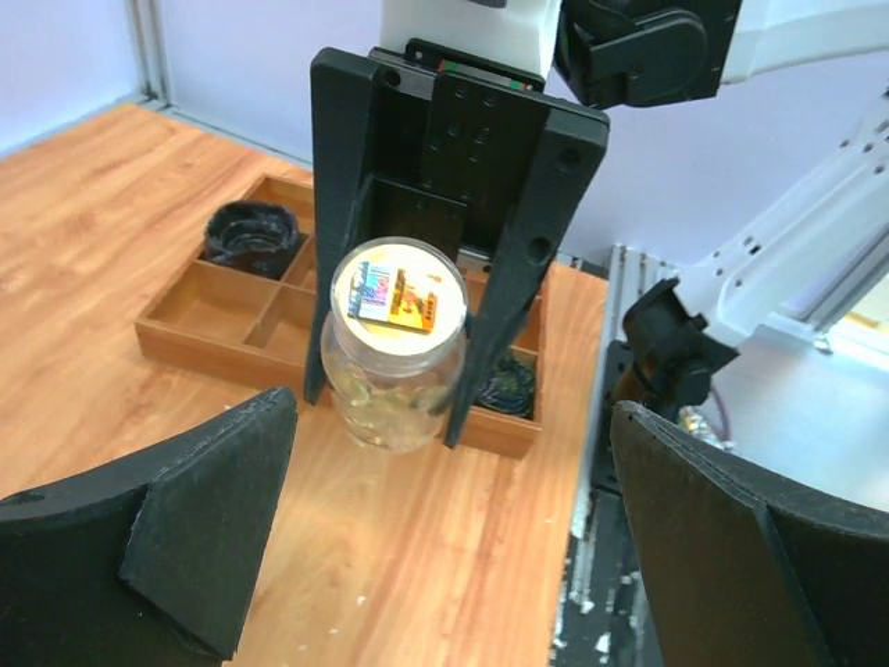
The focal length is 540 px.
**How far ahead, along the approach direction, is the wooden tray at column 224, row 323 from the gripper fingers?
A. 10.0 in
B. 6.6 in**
A.

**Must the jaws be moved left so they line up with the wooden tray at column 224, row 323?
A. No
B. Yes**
B.

